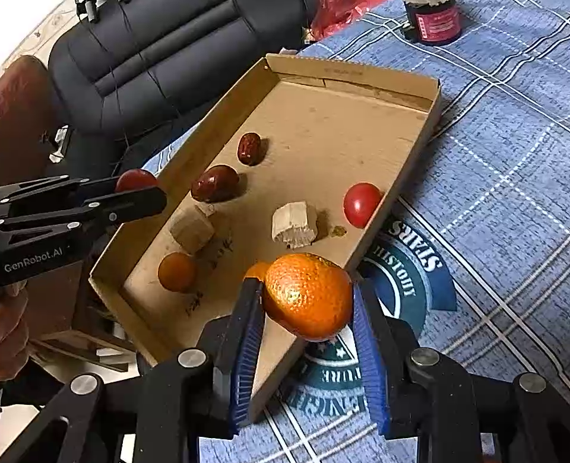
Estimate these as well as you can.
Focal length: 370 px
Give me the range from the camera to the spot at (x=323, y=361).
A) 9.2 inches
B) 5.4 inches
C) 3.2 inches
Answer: A) 9.2 inches
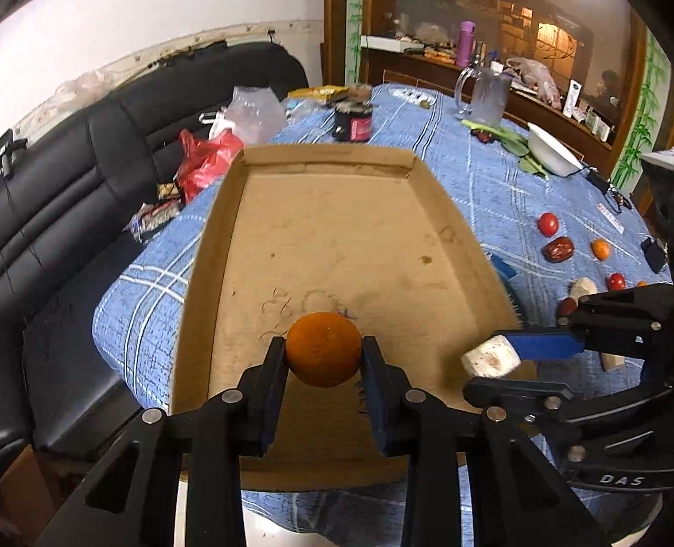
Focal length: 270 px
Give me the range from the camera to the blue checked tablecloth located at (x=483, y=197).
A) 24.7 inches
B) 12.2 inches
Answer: B) 12.2 inches
